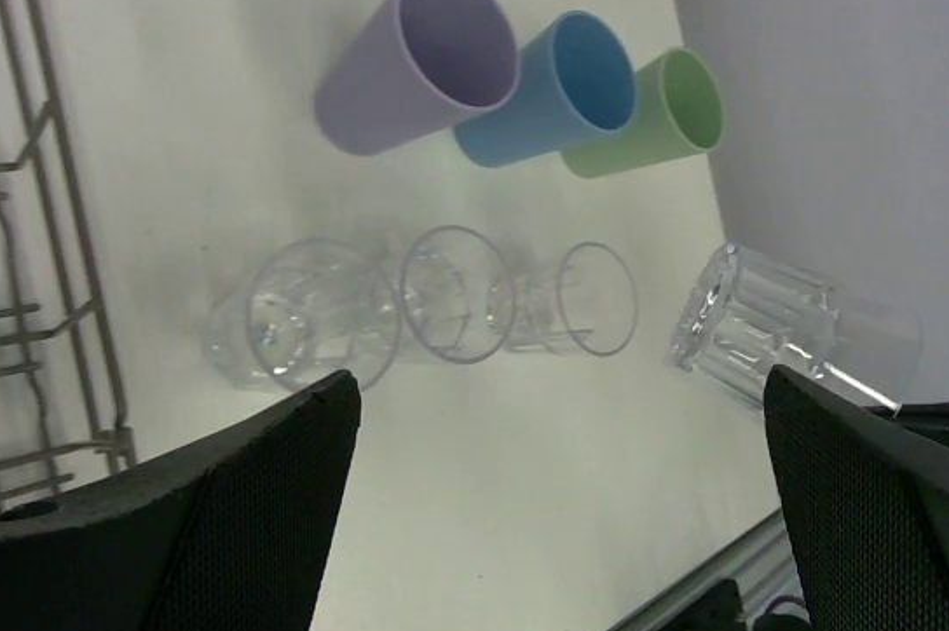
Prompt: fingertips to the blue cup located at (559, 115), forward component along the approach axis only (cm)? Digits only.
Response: 30.0

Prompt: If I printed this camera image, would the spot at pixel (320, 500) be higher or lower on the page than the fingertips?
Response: lower

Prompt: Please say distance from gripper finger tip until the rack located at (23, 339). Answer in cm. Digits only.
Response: 31.3

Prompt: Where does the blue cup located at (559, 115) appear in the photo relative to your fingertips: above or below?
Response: above

